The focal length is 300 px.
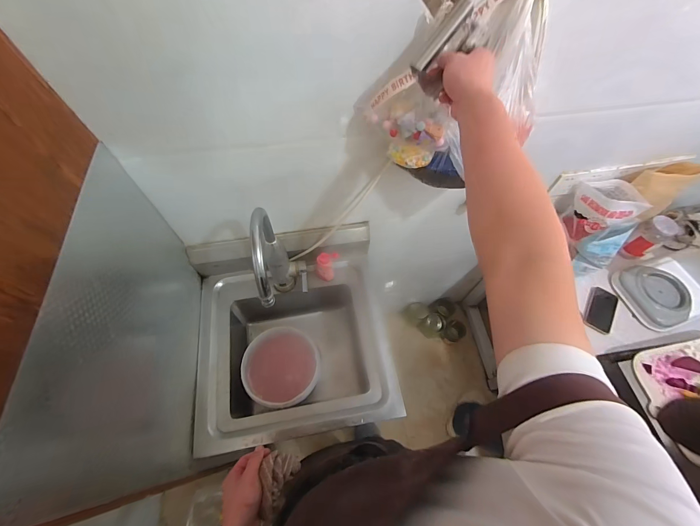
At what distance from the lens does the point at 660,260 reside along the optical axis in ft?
3.37

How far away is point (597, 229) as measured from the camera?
2.941ft

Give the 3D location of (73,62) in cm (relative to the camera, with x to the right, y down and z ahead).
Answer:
(-38.4, -27.7, 42.2)

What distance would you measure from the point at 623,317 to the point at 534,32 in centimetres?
89.0

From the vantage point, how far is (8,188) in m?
0.35

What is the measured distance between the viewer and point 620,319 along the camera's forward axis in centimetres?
92.7

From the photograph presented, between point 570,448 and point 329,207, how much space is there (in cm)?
67.7

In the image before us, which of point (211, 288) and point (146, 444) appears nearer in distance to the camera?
point (146, 444)

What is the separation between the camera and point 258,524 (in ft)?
1.57

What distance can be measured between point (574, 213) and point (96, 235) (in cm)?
118.8

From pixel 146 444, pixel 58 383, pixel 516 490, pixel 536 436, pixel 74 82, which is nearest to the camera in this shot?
pixel 516 490

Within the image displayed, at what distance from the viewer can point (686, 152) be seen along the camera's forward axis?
91.6cm

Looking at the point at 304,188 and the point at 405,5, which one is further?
the point at 304,188

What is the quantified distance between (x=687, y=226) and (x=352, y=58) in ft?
4.56

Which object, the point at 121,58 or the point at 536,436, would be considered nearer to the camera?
the point at 536,436

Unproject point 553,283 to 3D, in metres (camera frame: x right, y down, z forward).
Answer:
(0.207, 0.021, 0.309)

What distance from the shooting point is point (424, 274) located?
64.06 inches

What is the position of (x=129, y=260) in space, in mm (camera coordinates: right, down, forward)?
(-408, -5, 563)

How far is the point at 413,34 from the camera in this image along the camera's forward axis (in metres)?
0.46

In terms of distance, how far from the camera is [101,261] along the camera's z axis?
1.597ft

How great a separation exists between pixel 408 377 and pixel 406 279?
20.72 inches

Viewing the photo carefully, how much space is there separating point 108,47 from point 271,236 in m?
0.39

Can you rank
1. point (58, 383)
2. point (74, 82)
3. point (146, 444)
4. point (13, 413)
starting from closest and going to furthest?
1. point (13, 413)
2. point (58, 383)
3. point (74, 82)
4. point (146, 444)
